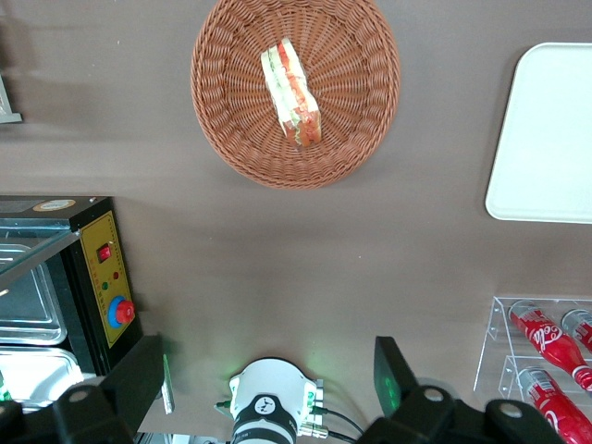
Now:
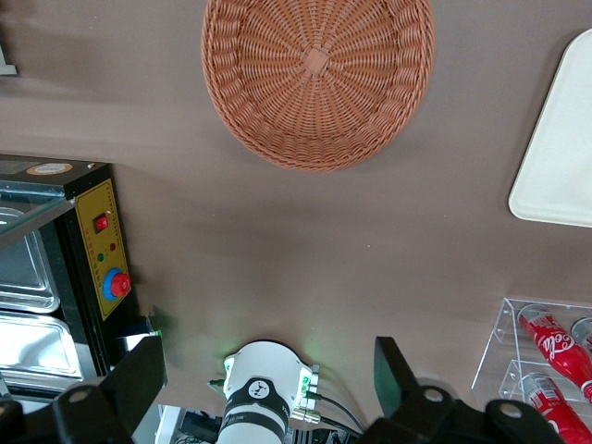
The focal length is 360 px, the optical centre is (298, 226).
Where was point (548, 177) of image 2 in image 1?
[519, 178]
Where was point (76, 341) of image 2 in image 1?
[83, 371]
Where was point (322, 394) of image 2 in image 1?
[328, 408]
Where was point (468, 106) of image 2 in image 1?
[438, 120]
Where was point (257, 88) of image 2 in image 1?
[244, 117]
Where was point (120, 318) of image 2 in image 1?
[126, 345]
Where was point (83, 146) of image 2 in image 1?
[85, 182]
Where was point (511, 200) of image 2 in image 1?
[488, 202]
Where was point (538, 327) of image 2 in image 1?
[528, 322]
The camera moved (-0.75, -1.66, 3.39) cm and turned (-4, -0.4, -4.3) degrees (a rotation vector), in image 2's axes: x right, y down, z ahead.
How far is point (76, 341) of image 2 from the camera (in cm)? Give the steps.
Match in image 1: (83, 371)
Lens distortion: small
Without the rotation = (83, 371) rotated by (4, 0.4, 4.3) degrees = (82, 326)
Parallax in y = 326 - 341 = -15 px
Pixels from centre = 326 - 226 = 100 px
Depth = (focal length · move down - pixels from centre · move ahead) / parallax = (360 · (-1.66) - 100 · 3.39) / (-15) = (-597.6 - 339) / (-15) = -936.6 / (-15) = 62.4 cm
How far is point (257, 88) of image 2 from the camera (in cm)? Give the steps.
Match in image 1: (244, 117)
Lens distortion: small
Without the rotation = (244, 117) rotated by (4, 0.4, 4.3) degrees = (255, 85)
Parallax in y = 85 - 88 = -3 px, too small to triangulate
Depth ≈ 51.8 cm
